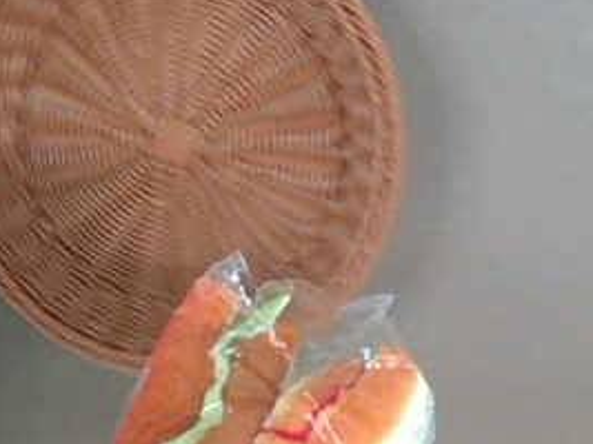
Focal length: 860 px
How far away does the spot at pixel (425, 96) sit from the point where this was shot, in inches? 22.2 in from the camera.
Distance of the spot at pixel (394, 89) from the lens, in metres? That's 0.514 m.
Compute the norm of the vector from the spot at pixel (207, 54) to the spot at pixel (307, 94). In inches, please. Approximately 2.7 in.
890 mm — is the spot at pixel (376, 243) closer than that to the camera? yep
